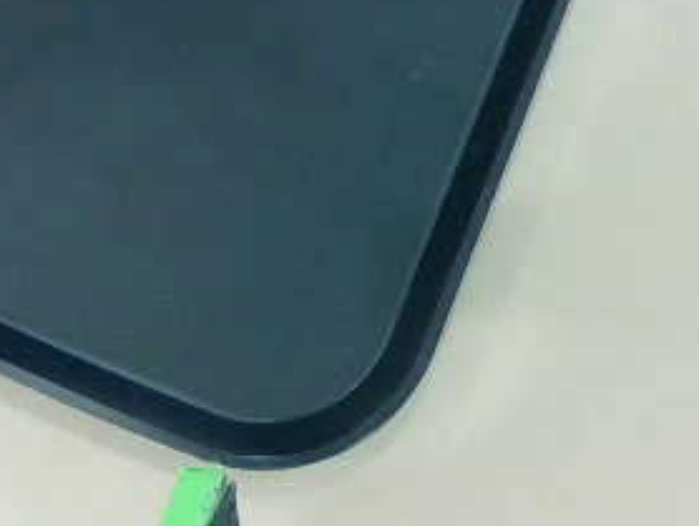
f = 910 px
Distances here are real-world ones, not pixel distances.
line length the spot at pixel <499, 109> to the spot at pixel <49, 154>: 15.7cm
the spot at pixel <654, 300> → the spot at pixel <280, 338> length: 13.8cm
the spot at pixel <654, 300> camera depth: 32.3cm
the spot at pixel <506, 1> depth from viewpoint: 31.7cm
